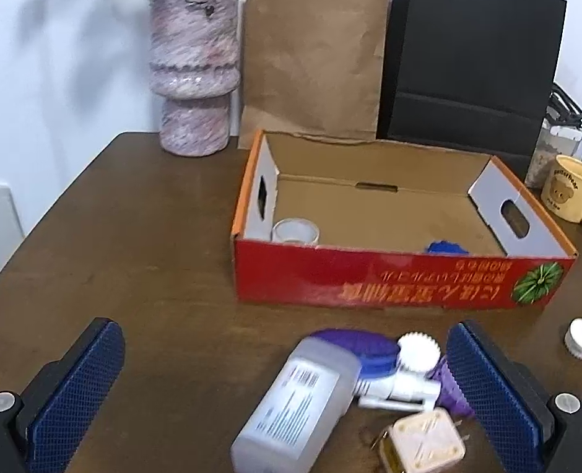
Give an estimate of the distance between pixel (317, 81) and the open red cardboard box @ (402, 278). 32.5 cm
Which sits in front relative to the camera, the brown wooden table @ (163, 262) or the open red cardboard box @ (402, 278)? the open red cardboard box
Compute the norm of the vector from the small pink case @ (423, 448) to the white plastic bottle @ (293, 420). 8.7 cm
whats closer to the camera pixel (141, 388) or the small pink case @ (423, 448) the small pink case @ (423, 448)
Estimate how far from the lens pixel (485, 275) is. 29.8 cm
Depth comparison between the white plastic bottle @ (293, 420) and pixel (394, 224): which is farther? pixel (394, 224)
